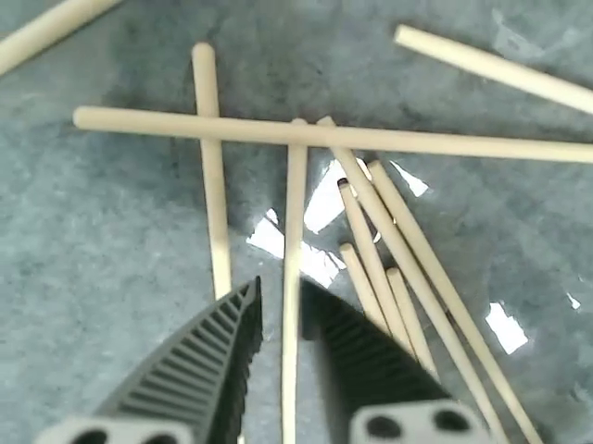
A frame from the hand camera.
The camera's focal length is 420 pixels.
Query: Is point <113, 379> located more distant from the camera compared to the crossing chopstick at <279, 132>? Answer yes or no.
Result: Yes
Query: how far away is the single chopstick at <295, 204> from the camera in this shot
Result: Roughly 5.3 in
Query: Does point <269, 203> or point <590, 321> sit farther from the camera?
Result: Point <590, 321>
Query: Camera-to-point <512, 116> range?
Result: Roughly 5.0 in
